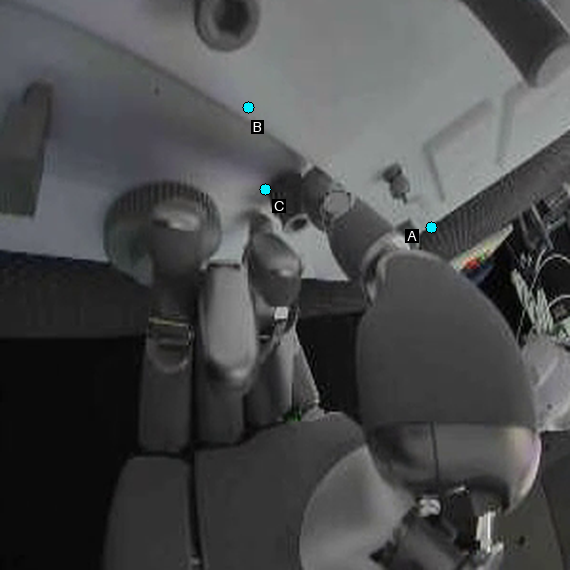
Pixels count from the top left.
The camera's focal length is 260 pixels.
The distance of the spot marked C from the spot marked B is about 57 mm.
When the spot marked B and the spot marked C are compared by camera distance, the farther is the spot marked C.
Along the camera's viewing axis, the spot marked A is 297 mm out.
